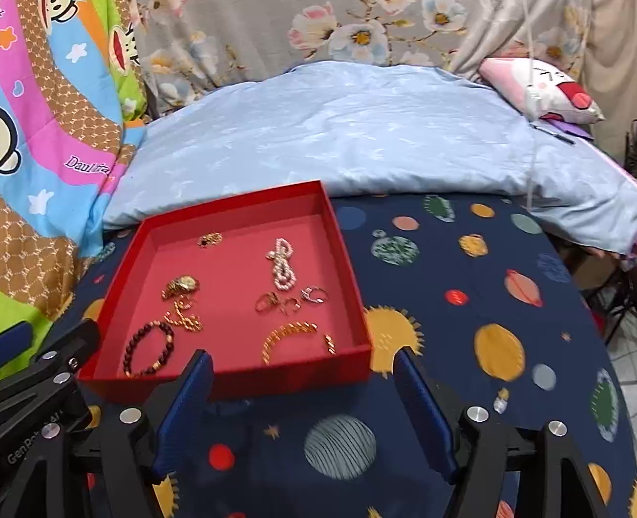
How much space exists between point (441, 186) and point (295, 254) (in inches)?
9.04

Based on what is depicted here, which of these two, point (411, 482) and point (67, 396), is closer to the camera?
point (67, 396)

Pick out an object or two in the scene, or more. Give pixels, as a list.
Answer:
- bangle (296, 334)

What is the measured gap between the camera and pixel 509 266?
0.294 m

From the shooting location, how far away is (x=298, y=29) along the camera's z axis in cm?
84.1

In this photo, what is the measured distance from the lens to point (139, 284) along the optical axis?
1.031ft

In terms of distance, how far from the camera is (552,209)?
1.290 feet

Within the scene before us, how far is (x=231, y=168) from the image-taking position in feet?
1.500

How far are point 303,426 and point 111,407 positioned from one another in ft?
0.588

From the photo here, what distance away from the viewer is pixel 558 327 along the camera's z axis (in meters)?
0.225

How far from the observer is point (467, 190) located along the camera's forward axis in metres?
0.396

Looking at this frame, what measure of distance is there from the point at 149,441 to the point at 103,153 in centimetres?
67.1

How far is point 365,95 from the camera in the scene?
0.749 metres

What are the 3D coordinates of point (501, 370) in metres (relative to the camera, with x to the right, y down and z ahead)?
(0.154, 0.089, 0.206)

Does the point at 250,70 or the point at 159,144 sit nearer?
the point at 159,144

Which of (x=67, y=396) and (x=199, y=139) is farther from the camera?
(x=199, y=139)

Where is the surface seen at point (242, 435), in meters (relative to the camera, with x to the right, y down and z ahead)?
(-0.055, 0.130, 0.191)

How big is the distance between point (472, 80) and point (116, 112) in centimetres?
116.0
